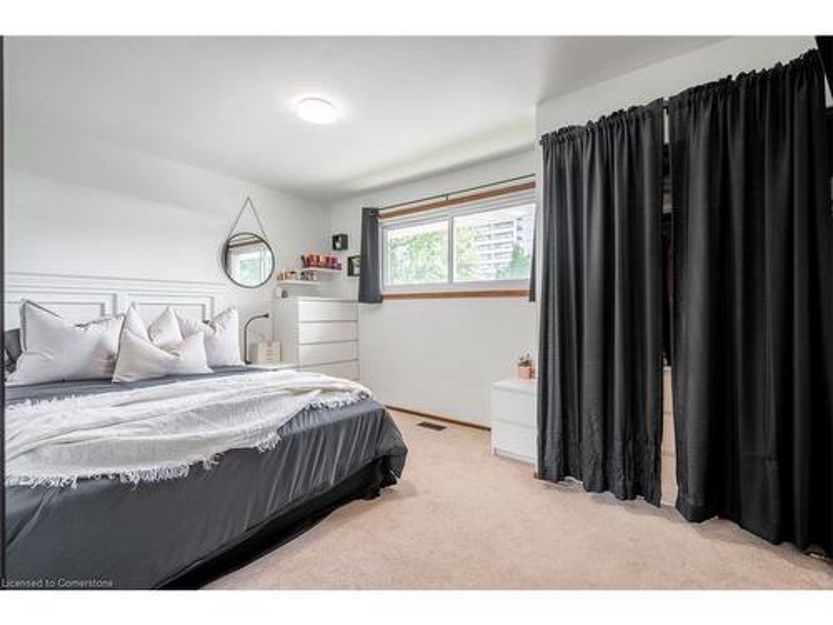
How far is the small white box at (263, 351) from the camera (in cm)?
382.2
